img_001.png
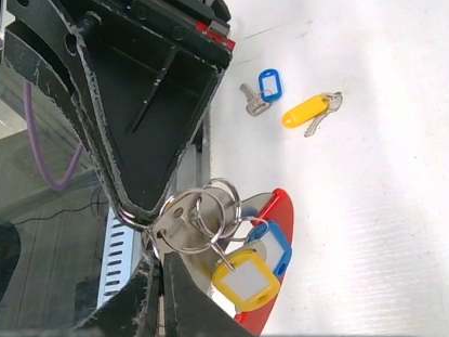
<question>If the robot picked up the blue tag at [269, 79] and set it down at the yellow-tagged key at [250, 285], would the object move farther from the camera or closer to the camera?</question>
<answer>closer</answer>
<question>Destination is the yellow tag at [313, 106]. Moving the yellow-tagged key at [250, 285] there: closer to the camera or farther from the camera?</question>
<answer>farther</answer>
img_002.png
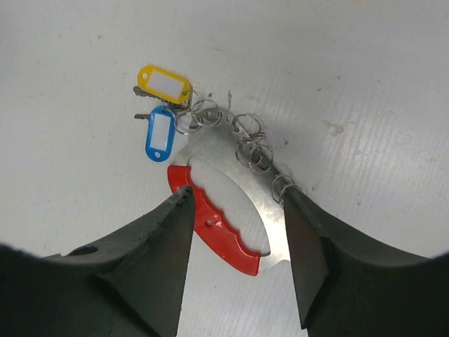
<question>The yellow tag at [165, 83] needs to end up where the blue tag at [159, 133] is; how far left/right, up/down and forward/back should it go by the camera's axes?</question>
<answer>7 mm to the left, 41 mm down, 8 mm forward</answer>
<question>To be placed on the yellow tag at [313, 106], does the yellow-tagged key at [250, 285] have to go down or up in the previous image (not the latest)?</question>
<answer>up</answer>
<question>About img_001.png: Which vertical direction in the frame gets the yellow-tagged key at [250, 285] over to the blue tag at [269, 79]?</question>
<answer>up</answer>
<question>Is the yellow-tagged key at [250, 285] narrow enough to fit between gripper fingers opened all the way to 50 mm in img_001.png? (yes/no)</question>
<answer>yes</answer>
